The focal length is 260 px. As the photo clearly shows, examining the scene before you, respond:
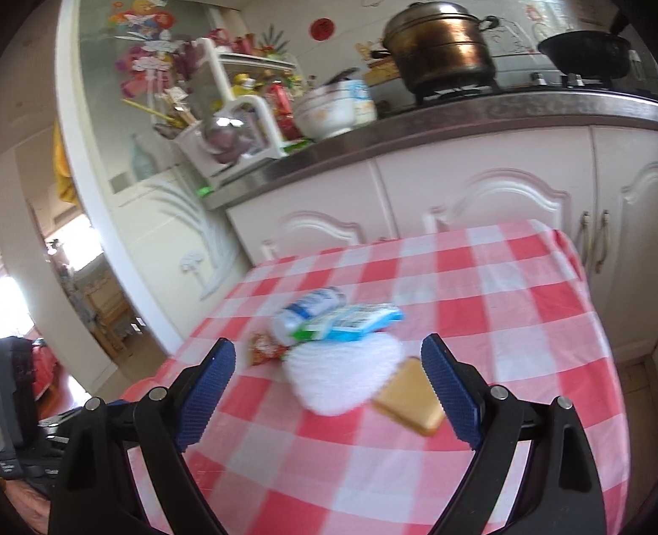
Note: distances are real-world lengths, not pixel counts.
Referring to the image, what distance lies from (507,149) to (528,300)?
253mm

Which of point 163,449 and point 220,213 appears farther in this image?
point 220,213

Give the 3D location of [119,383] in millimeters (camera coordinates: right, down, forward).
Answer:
(-1732, 956, 1453)

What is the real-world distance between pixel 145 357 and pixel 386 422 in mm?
2254

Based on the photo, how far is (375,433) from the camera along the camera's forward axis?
17.1cm

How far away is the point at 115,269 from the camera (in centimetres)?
41.6

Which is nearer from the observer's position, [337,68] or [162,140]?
[162,140]

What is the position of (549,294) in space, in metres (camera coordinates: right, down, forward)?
(0.232, 0.028, 0.199)

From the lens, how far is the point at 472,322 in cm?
22.5

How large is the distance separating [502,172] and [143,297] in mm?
742

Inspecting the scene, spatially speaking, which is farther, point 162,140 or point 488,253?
point 162,140

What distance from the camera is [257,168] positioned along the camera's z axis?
506mm

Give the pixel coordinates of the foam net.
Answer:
(344, 378)

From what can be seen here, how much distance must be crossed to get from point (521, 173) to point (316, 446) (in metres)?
0.462

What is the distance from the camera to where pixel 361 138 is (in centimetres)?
38.2

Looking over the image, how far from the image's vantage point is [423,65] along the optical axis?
1.334ft

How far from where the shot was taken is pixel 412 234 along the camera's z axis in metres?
0.464

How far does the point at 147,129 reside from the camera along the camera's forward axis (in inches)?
19.51
